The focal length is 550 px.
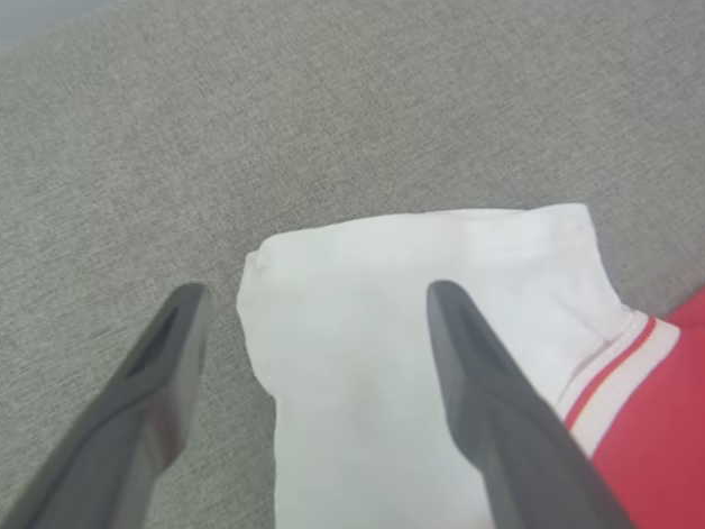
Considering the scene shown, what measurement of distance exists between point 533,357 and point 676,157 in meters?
0.112

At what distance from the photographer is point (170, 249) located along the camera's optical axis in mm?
205

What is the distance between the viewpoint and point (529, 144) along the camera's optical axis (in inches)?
8.94

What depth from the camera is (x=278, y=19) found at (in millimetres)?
250

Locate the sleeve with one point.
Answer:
(387,345)

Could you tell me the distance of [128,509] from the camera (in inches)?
2.81

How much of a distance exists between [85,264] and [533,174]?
0.177 m

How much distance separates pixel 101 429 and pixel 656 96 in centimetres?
25.3

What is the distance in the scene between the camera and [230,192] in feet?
0.702

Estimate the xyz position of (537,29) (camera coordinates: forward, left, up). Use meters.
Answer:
(0.250, -0.084, 0.107)

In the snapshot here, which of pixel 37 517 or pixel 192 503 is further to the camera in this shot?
pixel 192 503

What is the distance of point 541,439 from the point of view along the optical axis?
71 mm

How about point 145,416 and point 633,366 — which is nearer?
point 145,416

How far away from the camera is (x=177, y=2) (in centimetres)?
25.4

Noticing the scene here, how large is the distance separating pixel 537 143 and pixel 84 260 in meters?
0.184

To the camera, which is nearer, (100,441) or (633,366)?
(100,441)

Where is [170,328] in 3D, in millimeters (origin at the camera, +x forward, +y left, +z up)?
(92, 31, -11)

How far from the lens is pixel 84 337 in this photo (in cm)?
19.2
